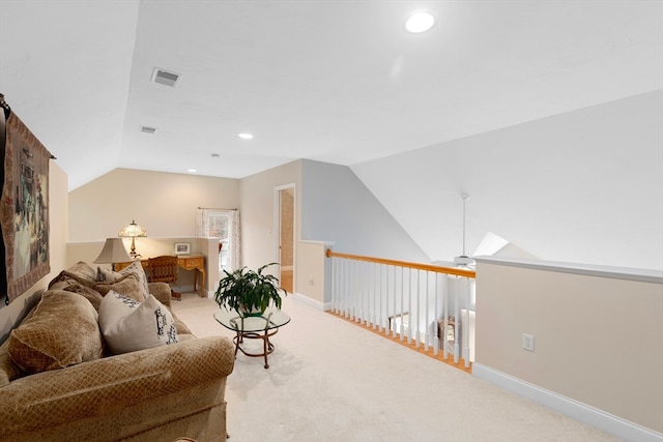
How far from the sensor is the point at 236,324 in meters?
2.73

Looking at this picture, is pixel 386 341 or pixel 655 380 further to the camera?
pixel 386 341

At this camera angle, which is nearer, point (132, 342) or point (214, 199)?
point (132, 342)

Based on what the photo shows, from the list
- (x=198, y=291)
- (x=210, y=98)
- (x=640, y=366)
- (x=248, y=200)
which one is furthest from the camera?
(x=248, y=200)

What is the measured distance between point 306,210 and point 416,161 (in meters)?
1.89

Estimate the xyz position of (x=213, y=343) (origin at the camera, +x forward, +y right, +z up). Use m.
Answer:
(1.58, -0.60, -0.62)

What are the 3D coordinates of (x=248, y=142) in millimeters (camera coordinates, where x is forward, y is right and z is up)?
(4219, -1131, 1067)

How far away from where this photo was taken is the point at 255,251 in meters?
6.61

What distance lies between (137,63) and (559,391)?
3.72 m

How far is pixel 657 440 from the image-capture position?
177 centimetres

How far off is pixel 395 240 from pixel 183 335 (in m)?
4.81

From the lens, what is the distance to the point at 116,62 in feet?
6.72

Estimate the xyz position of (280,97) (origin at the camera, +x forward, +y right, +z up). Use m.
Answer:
(2.75, -0.45, 1.09)

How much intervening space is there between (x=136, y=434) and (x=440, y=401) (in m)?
1.93

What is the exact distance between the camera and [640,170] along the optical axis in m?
2.95

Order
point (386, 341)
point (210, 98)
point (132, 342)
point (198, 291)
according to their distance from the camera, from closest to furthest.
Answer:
point (132, 342) < point (210, 98) < point (386, 341) < point (198, 291)

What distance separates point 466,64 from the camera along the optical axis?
2.16 meters

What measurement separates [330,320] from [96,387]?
124 inches

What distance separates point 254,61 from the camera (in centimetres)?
214

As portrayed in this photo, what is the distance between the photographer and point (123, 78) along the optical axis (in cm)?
234

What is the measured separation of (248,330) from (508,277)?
214 centimetres

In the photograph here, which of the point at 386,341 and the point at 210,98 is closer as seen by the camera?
the point at 210,98

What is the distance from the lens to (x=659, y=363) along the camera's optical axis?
1.78m
